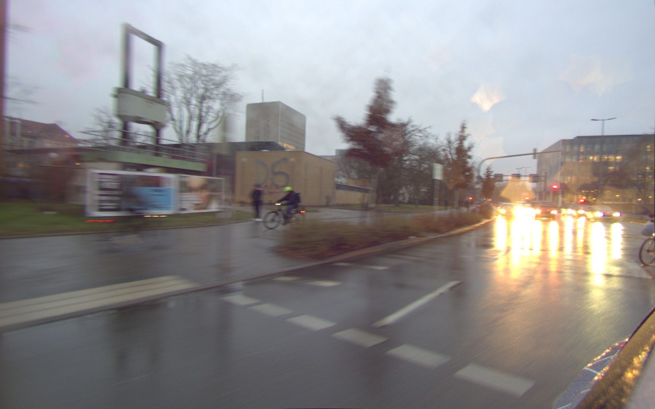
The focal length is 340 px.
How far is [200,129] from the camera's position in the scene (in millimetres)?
43952

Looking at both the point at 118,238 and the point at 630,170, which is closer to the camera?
the point at 118,238

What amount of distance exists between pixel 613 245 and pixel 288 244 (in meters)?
12.1

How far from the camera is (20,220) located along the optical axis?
447 inches

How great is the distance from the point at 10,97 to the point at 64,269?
10368 millimetres

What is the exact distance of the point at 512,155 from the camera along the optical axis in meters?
28.7

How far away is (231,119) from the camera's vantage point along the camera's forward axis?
7006mm

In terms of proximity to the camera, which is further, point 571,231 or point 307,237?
point 571,231

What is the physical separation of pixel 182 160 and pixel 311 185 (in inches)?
880

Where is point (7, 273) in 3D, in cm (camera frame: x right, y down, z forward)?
(-532, 118, 571)

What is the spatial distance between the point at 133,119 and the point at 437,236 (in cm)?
1911

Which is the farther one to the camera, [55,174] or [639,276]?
[55,174]

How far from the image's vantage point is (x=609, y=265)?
8202 mm

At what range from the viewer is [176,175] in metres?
15.2

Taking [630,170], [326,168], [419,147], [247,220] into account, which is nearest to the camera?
[247,220]

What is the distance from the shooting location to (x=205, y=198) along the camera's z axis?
17.2 meters

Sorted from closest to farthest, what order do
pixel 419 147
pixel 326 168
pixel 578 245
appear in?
1. pixel 578 245
2. pixel 419 147
3. pixel 326 168

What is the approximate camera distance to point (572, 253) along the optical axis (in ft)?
33.6

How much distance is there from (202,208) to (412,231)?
1032 cm

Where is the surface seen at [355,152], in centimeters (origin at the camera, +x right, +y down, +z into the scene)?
(117, -165, 1214)

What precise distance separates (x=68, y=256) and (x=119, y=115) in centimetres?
1617

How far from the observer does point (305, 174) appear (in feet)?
121

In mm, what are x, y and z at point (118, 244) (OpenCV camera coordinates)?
(-4737, 983, 7834)
